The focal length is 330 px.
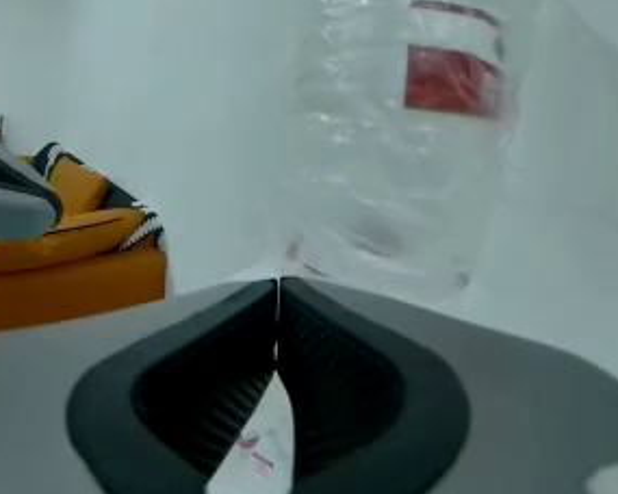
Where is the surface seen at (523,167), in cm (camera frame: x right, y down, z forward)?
(34.3, -10.2, 47.4)

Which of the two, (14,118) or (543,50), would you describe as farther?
(14,118)

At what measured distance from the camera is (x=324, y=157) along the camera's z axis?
0.365 meters

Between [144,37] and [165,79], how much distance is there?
27.7 cm

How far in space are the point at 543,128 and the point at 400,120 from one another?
313 millimetres

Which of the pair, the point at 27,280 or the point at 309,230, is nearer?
the point at 309,230

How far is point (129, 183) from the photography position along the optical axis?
125.6 cm

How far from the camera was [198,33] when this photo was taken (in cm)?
83.4

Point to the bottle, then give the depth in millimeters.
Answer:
[417,118], 295 millimeters

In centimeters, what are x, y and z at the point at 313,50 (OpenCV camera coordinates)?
(0.8, -21.7, 32.5)

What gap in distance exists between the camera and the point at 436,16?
25.0cm

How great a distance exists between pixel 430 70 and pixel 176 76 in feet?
3.136

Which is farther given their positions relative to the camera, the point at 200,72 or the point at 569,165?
the point at 200,72

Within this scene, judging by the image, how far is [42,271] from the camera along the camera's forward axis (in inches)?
33.25

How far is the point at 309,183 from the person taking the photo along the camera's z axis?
0.397 meters

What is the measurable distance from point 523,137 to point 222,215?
0.760m

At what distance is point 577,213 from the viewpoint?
0.451 metres

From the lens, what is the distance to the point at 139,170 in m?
1.181
